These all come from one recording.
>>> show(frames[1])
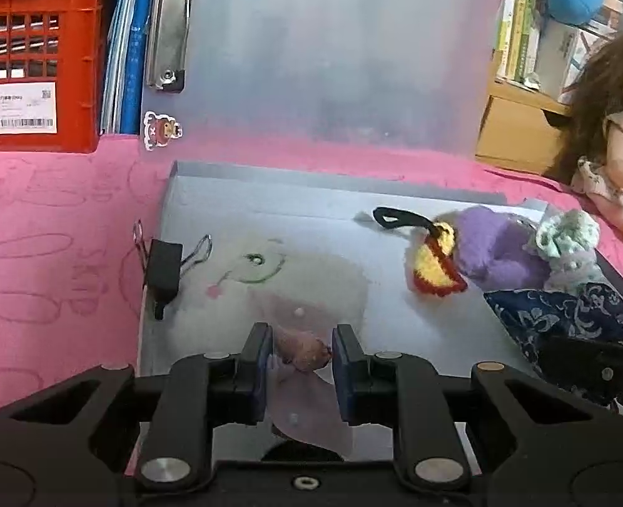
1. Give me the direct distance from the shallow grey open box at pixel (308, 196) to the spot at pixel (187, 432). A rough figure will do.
247 millimeters
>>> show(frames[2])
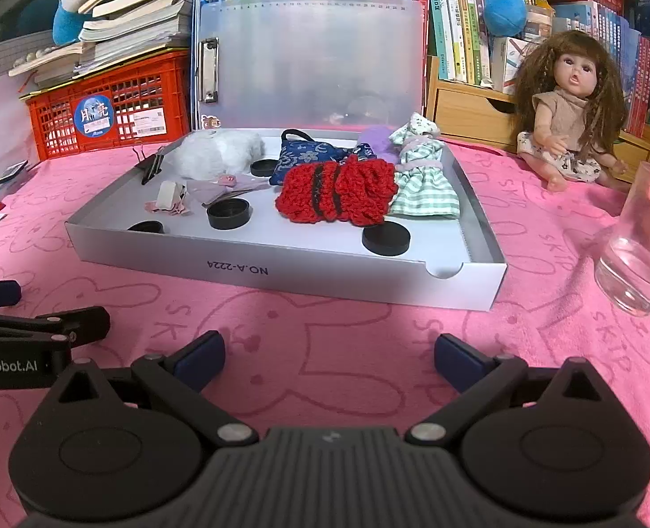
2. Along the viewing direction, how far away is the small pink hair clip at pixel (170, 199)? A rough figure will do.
249 millimeters
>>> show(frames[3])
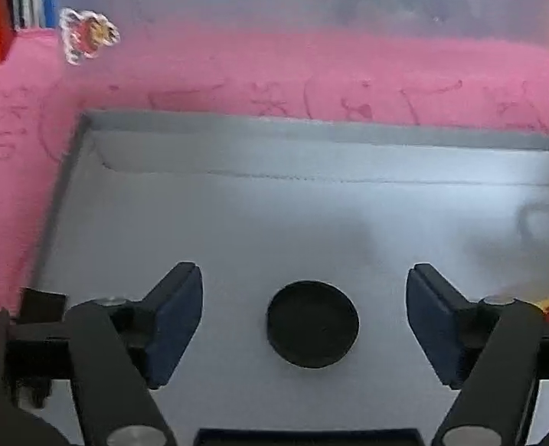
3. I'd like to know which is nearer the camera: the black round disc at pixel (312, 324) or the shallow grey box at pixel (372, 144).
The black round disc
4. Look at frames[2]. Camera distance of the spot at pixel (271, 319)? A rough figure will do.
175 millimeters
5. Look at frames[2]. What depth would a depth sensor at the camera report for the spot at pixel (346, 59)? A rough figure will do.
399 millimeters
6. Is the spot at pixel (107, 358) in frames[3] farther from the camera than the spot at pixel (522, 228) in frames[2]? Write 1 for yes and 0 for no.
0
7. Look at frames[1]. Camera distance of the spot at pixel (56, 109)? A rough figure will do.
318 millimeters
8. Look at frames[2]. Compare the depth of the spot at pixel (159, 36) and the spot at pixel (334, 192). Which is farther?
The spot at pixel (159, 36)
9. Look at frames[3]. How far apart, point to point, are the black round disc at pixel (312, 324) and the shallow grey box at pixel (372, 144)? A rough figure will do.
84 millimeters
